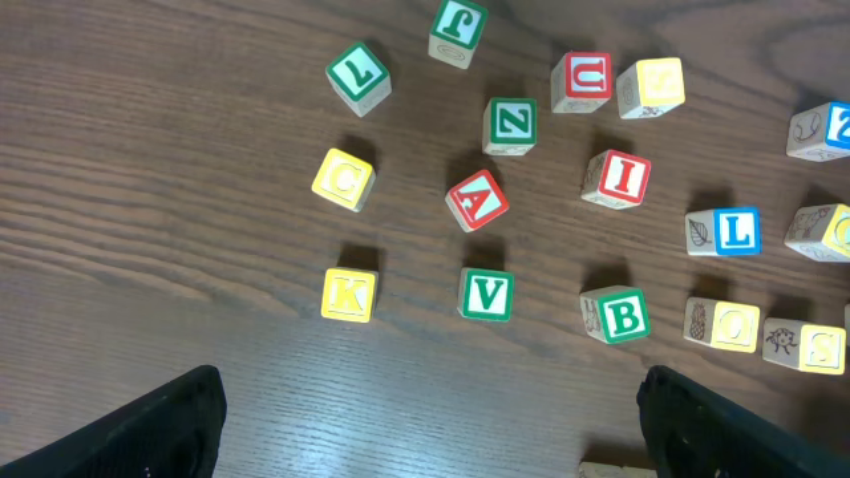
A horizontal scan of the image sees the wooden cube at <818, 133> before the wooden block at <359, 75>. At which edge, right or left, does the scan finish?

Left

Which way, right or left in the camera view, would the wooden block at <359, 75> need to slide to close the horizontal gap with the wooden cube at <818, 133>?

Right

